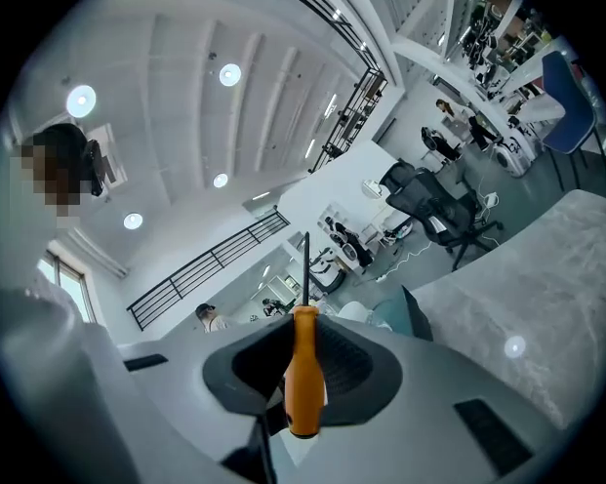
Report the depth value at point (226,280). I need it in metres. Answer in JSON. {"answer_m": 3.98}
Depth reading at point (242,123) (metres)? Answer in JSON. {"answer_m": 4.16}
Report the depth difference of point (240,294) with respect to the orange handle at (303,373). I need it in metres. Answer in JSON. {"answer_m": 5.00}
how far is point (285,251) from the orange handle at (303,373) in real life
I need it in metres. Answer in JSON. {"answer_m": 5.68}
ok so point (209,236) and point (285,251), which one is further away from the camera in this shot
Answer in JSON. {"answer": "point (285,251)"}
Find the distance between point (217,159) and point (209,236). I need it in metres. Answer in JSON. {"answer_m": 2.89}
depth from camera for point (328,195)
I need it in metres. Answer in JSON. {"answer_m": 4.12}
